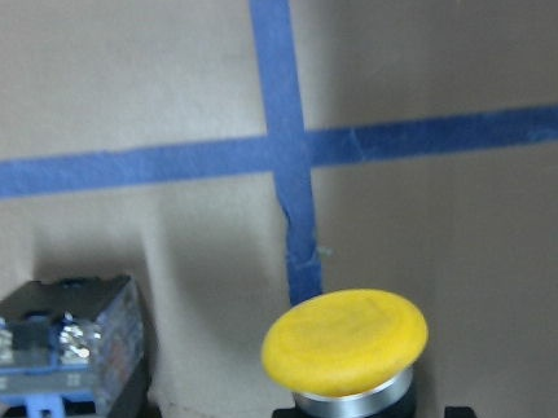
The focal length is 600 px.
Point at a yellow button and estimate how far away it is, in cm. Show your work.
Pixel: (342, 342)
Opposite edges: (263, 343), (425, 343)
Size in pixels = 425 - 263 = 162 px
Real size ≈ 3.9 cm
Depth = focal length × real size / size in pixels = 600 × 3.9 / 162 = 14.4 cm
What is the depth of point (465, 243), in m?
0.208
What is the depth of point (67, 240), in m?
0.205
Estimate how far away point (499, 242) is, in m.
0.208
